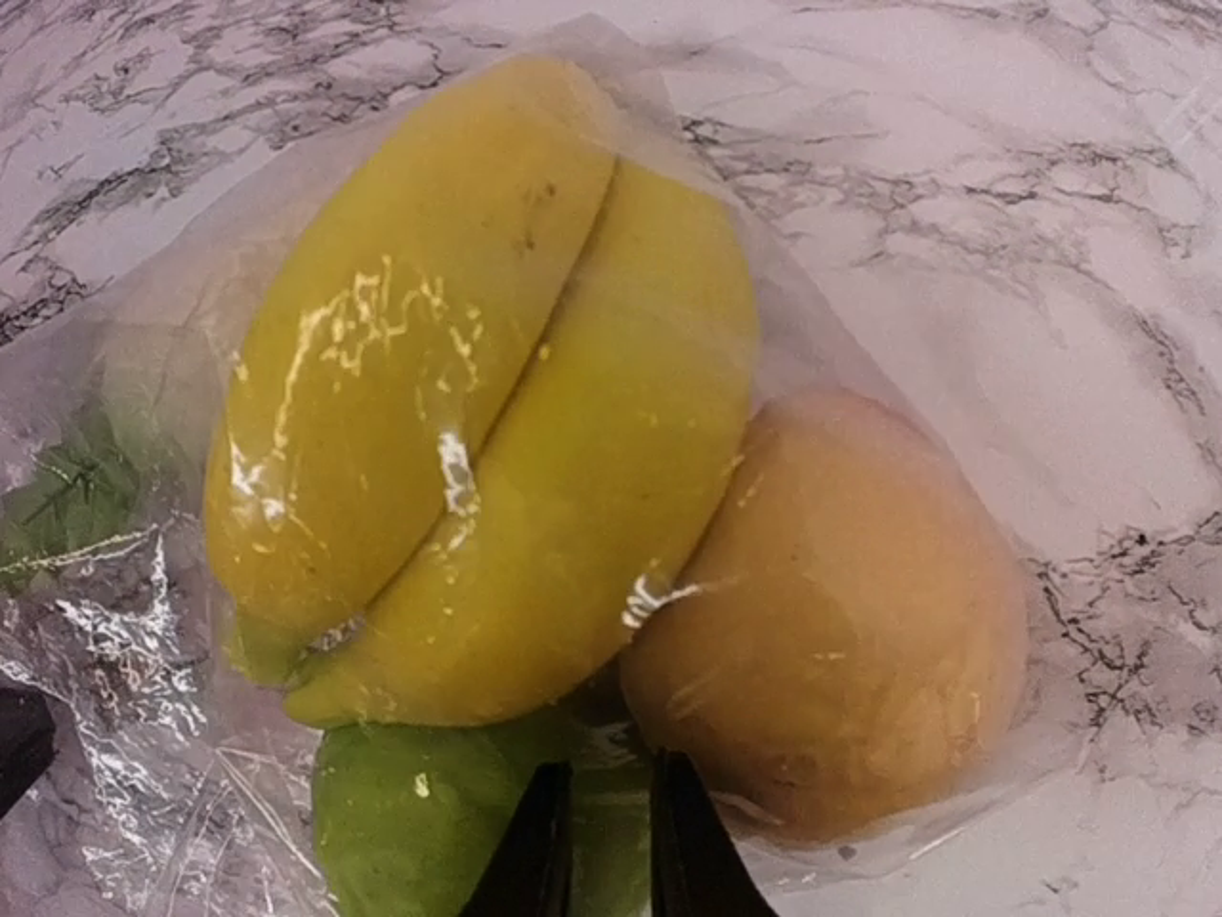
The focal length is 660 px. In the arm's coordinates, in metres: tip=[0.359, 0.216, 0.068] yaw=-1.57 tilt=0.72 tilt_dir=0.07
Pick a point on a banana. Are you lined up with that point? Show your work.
Banana: at (604, 467)
Where the gripper would land, going straight down: (613, 772)
Offset right in the picture ≈ 0.001 m
Offset up in the picture ≈ 0.044 m
Picture right, in the arm's axes = (cos(yaw), sin(yaw)) = (cos(-1.57), sin(-1.57)) = (0.001, -1.000)
Picture up, in the arm's axes = (-sin(yaw), cos(yaw)) = (1.000, 0.001)
Move = offset right · picture right + offset up · picture up = 0.001 · (0.001, -1.000) + 0.044 · (1.000, 0.001) = (0.044, -0.001) m
Goal = tip + move = (0.359, 0.216) + (0.044, -0.001) = (0.403, 0.215) m
Distance to move = √(0.044² + (-0.001)²) = 0.044 m
Lined up (within 0.02 m)? 0.044 ≥ 0.02, so no
